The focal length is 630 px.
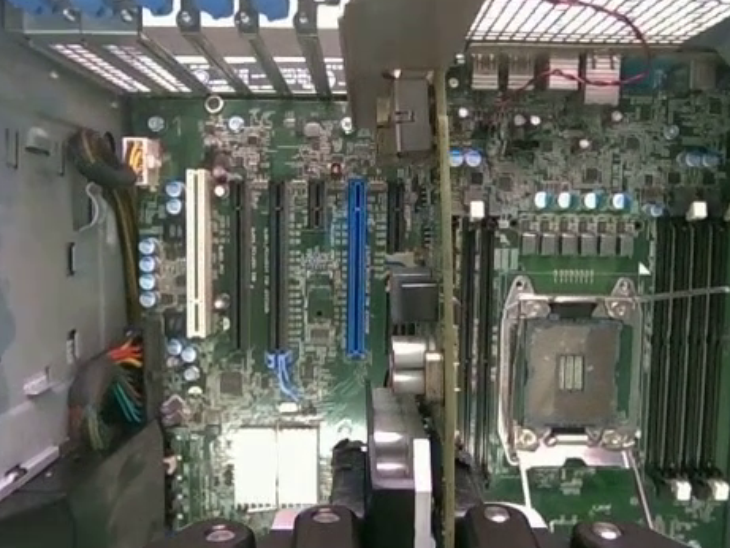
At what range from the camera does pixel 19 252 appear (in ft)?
0.761

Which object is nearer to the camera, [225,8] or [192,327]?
[225,8]

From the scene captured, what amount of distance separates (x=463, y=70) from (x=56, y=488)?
258mm

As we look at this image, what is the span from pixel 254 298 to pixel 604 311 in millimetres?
186

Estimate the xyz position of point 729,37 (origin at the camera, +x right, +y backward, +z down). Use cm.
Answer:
(15.4, -26.0, -10.0)

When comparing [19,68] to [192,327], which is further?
[192,327]

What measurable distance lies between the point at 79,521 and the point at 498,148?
0.254 metres

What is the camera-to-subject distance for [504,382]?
0.333 metres

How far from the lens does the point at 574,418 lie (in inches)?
13.10

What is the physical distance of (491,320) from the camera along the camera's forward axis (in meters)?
0.330

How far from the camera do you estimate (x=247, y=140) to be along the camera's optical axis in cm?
32.5

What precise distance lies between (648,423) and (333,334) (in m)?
0.176

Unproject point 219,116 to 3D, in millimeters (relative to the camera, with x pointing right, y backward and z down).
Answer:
(-76, -324, -82)

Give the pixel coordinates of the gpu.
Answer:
(444, 284)

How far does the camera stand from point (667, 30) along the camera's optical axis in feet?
0.861

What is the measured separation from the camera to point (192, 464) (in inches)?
13.18

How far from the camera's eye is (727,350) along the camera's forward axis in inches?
13.11

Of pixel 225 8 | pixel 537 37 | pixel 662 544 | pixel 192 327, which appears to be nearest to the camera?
pixel 662 544
